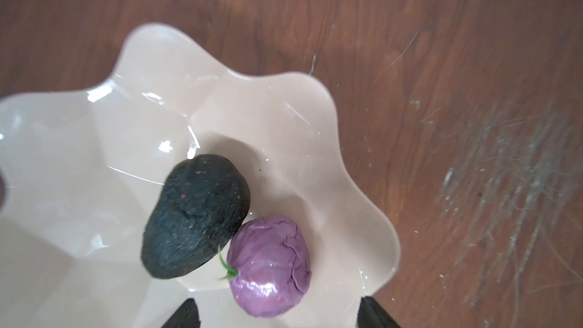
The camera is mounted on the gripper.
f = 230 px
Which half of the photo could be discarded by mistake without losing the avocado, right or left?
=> Right
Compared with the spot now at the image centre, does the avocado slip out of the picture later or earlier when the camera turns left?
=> Later
